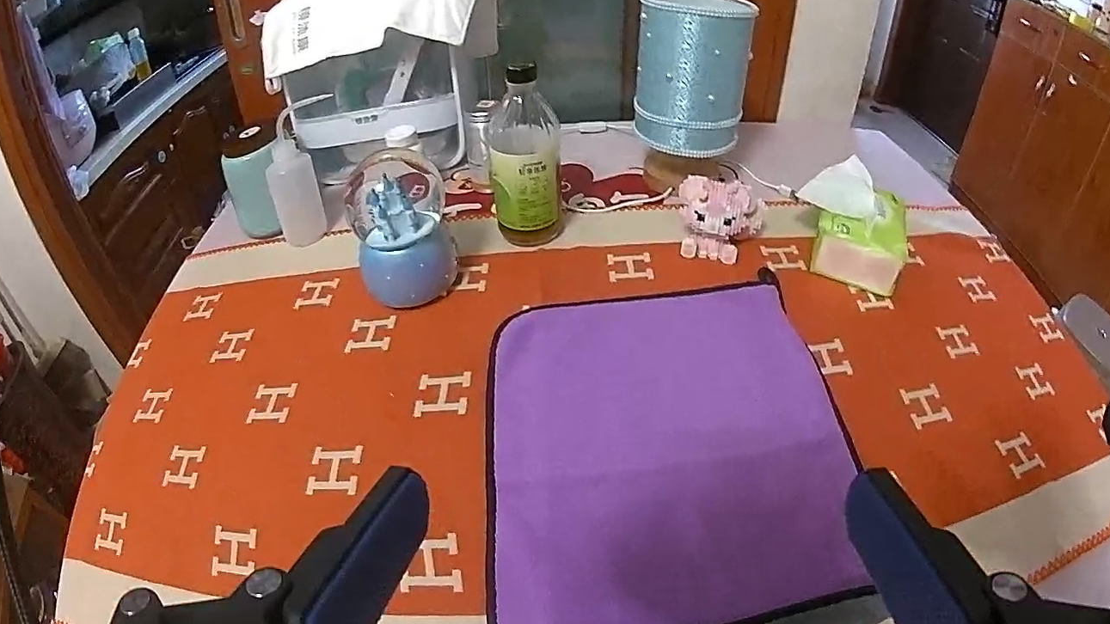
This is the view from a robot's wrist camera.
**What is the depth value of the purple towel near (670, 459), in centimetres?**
It's 39.0 centimetres away.

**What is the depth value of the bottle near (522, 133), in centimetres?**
It's 47.5 centimetres away.

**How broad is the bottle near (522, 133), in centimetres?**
Around 6.9 centimetres, I'd say.

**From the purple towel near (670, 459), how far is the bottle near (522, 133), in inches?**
approx 12.8 inches

